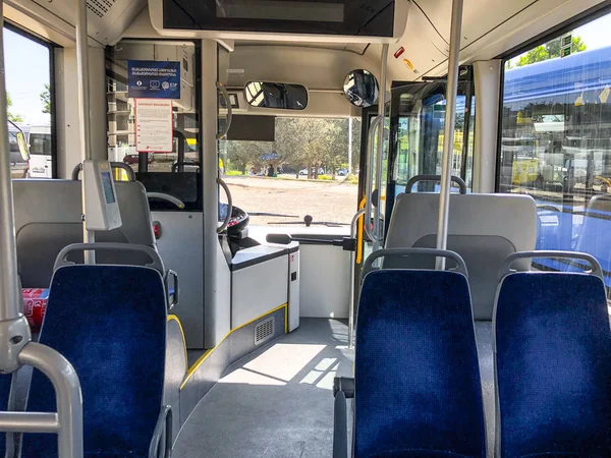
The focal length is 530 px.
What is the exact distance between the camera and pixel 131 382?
1.93 m

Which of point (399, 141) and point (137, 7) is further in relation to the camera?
point (399, 141)

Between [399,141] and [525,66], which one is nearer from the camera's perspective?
[525,66]

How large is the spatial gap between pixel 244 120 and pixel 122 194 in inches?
93.9

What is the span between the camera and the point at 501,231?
2.74 metres

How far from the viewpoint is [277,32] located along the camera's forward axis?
9.56ft

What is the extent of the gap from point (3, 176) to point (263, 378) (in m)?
3.28

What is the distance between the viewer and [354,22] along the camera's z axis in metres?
2.93

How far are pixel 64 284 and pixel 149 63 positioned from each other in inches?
83.1

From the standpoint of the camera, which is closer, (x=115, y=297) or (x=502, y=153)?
(x=115, y=297)

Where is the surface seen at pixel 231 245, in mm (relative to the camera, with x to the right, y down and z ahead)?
(-700, 159, 5012)

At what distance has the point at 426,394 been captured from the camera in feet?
6.17

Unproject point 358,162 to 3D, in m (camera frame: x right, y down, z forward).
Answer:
(0.54, -0.68, 5.36)

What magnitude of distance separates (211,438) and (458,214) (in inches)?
74.2

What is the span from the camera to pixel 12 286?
90cm

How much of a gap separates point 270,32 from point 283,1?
172 millimetres

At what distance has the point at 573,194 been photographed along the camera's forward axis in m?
2.69

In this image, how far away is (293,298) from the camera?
510 centimetres

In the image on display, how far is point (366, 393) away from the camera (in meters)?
1.86

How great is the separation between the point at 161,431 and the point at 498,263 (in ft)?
6.18

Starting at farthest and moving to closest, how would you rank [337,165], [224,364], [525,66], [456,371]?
[337,165], [224,364], [525,66], [456,371]

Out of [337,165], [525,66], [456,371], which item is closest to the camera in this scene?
[456,371]

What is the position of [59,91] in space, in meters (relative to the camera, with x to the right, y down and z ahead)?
(-1.64, -0.92, 3.51)
